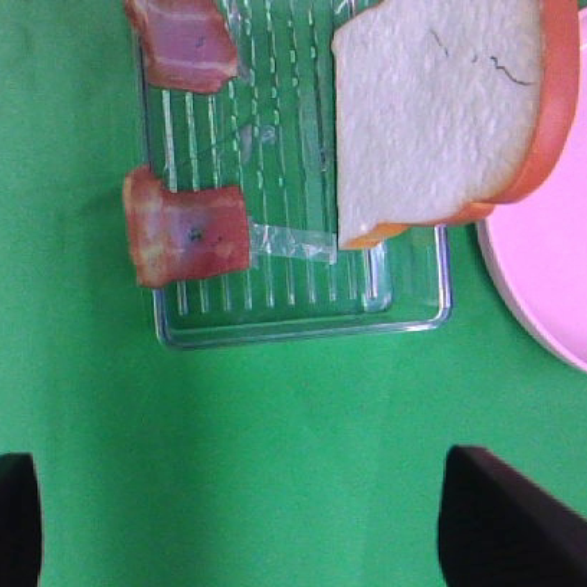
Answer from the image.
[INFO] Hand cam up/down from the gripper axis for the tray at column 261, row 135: up
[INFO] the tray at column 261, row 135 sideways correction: right by 1.6 cm
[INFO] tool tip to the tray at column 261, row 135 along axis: 26.1 cm
